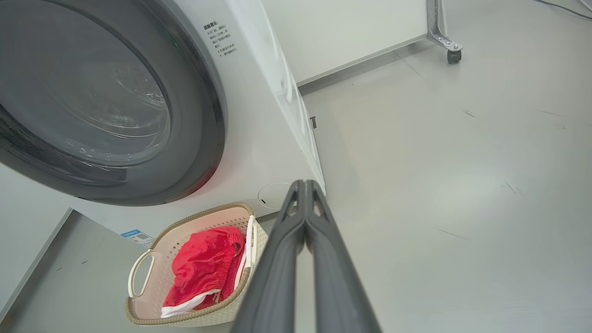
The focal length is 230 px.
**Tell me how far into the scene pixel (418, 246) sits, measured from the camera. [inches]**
17.7 inches or so.

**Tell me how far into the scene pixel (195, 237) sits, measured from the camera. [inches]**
20.1 inches or so.

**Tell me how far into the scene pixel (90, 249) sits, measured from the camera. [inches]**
36.8 inches or so.

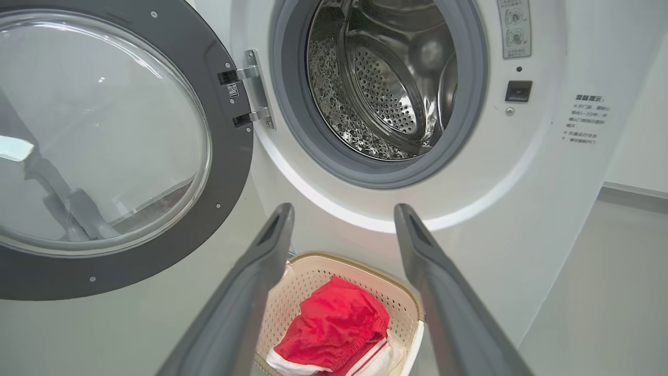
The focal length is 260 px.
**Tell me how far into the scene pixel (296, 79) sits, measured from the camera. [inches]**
17.9 inches or so.

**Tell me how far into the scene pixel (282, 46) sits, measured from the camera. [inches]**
15.3 inches or so.

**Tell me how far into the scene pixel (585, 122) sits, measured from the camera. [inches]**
9.1 inches or so.

